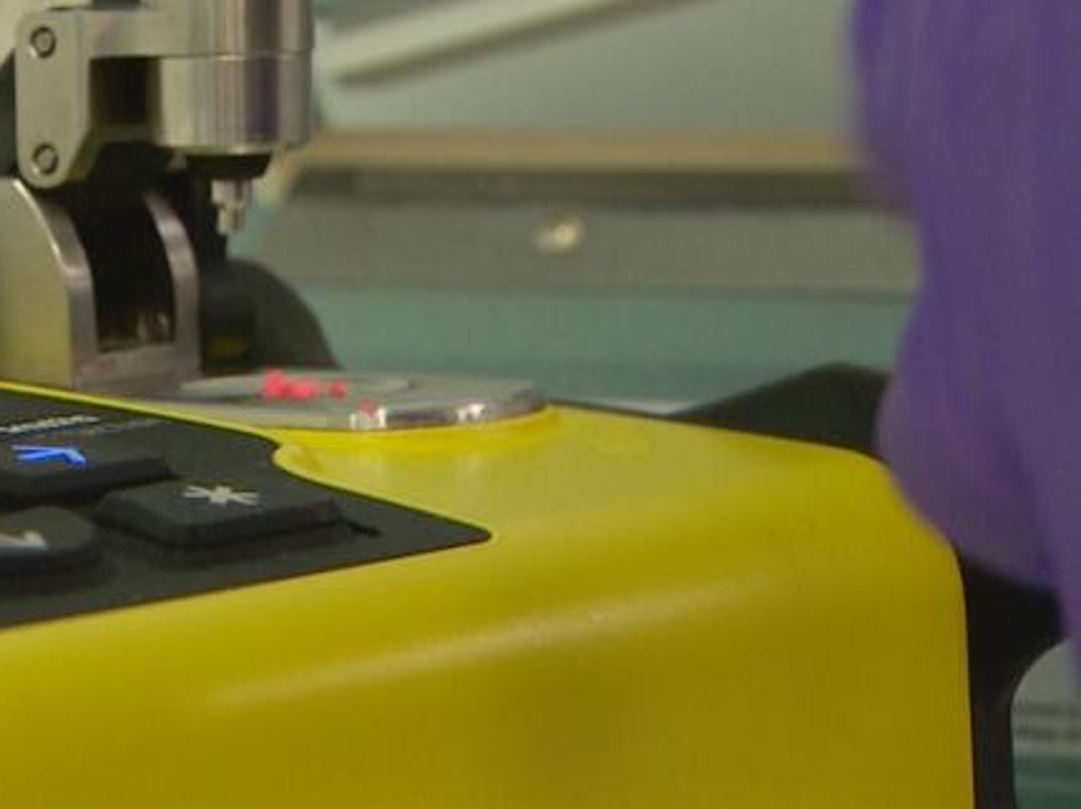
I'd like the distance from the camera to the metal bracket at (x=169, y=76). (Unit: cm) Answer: Roughly 48.3 centimeters from the viewpoint.
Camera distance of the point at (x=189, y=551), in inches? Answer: I'd estimate 15.5 inches.
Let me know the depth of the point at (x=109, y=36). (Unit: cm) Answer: 48.6 centimeters or so.
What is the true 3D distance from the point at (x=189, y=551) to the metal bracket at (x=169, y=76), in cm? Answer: Looks like 10.0 centimeters.
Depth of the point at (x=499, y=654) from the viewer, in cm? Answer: Roughly 39.7 centimeters.
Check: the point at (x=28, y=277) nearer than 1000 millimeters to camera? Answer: yep
